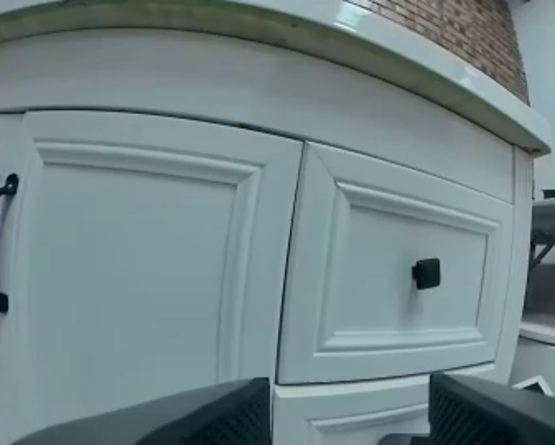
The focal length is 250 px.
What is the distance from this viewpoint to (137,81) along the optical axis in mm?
205

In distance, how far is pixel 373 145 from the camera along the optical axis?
219 mm

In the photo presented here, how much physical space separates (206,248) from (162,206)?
1.96 inches

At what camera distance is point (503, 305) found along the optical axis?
0.223 meters

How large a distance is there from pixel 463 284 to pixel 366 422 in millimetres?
192

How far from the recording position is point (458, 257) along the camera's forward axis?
0.224 metres

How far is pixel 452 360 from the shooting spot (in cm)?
21.3

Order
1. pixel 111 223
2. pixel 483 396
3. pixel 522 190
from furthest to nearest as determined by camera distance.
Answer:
pixel 522 190
pixel 111 223
pixel 483 396

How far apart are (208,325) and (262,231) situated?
0.302 feet

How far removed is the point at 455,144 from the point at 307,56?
18.2cm

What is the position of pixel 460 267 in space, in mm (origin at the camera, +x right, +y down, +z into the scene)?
(201, 48, 224)

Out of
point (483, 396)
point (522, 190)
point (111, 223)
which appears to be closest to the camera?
point (483, 396)

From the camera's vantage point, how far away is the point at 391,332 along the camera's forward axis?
215 millimetres

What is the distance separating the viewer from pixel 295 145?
0.213 m

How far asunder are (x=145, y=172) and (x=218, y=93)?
0.089m

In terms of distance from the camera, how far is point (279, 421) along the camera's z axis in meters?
0.195

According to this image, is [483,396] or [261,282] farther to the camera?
[261,282]

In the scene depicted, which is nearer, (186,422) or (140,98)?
(186,422)

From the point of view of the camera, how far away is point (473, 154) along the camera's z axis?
0.228m

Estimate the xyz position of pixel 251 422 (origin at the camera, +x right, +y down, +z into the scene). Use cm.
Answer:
(-1.3, 6.8, 7.2)

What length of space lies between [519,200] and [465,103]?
15.8 cm

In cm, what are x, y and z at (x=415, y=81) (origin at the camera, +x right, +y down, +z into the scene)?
(13.1, -14.8, 21.0)

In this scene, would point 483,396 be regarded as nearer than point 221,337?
Yes
